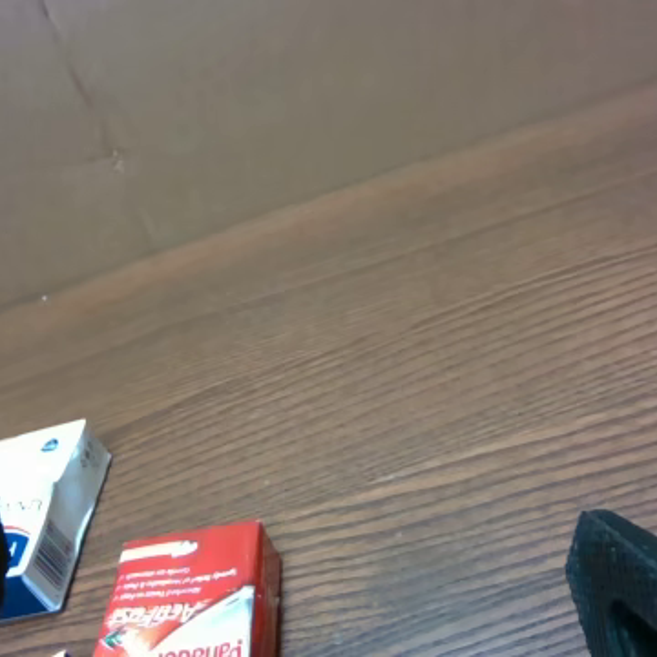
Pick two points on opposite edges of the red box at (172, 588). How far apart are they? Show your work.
Actual span ≈ 7.4 cm
Endpoints: (114, 588), (280, 588)
Span in the image = 280 - 114 = 166 px
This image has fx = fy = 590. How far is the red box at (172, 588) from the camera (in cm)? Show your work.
Depth = focal length * actual span / span in the image = 590 * 7.4 / 166 = 26.3 cm
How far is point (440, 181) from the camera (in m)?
0.555
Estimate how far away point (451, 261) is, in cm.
44.3
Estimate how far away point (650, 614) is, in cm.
7.4
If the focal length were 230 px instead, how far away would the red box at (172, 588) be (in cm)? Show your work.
Depth = focal length * actual span / span in the image = 230 * 7.4 / 166 = 10.3 cm
